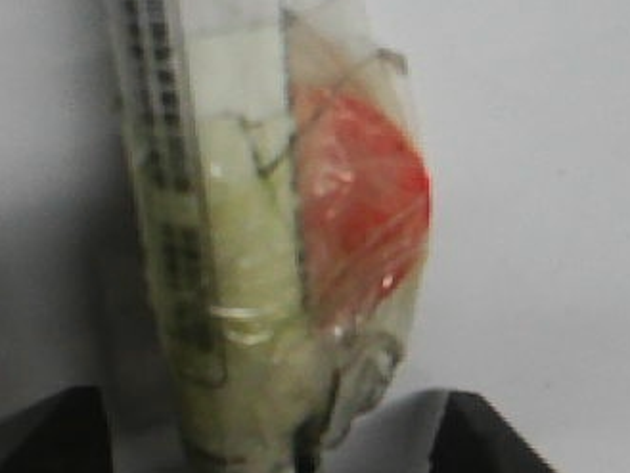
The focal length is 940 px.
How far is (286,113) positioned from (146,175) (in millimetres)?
14

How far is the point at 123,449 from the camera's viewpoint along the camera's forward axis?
12.1 centimetres

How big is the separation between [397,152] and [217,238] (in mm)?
23

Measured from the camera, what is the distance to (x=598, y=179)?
11.3cm

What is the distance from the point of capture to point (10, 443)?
0.117 m

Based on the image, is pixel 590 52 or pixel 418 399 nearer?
pixel 590 52

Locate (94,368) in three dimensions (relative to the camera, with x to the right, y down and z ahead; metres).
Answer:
(-0.027, 0.016, 0.114)

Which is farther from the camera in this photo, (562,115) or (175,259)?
(562,115)

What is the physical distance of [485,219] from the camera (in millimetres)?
112

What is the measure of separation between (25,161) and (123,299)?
0.81 inches

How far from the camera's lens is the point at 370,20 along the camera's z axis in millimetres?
97

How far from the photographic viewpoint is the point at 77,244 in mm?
106

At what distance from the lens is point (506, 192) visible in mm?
111

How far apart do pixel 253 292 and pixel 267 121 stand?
16 millimetres

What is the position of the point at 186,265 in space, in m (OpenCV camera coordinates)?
(-0.012, 0.003, 0.086)

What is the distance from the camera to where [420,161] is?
3.95 inches

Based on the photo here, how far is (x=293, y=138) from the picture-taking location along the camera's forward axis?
86 millimetres

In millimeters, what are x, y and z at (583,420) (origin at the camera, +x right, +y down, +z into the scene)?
(36, 25, 131)

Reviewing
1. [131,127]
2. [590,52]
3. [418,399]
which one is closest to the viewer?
[131,127]

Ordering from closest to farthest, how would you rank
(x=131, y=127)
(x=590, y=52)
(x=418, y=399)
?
(x=131, y=127), (x=590, y=52), (x=418, y=399)

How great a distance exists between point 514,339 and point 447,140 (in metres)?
0.031

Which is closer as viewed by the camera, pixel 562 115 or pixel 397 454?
pixel 562 115
